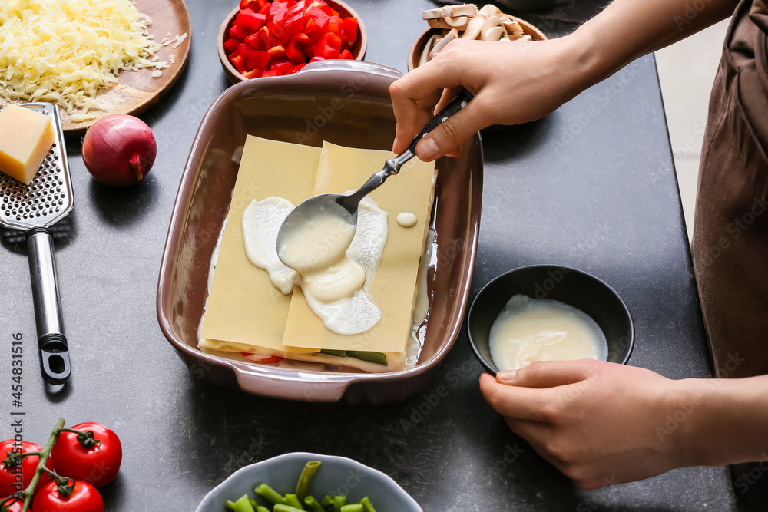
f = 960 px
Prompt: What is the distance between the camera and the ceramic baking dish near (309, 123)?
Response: about 812 mm

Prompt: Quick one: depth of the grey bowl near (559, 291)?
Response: about 716 mm

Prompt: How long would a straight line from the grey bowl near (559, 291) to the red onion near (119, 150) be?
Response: about 367 mm

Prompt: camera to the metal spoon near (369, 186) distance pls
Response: about 746 mm

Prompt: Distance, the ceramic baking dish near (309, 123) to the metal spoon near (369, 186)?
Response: about 102 mm

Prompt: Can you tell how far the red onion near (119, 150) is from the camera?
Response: about 776 mm

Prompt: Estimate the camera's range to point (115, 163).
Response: about 780 mm

